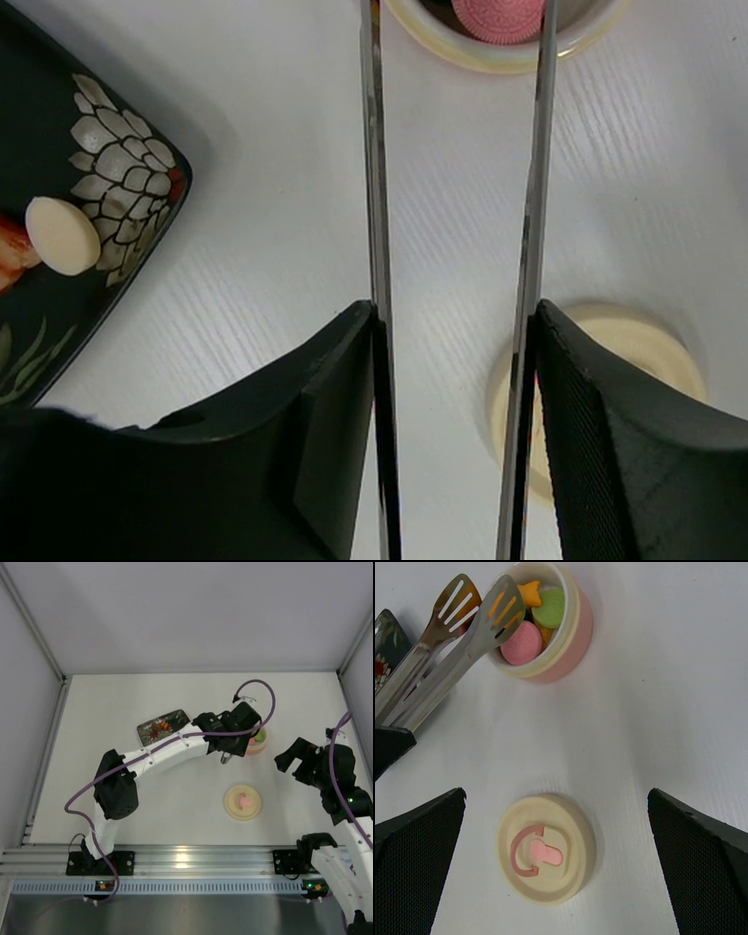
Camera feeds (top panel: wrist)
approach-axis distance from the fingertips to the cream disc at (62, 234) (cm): 8
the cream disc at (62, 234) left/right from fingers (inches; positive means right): -7
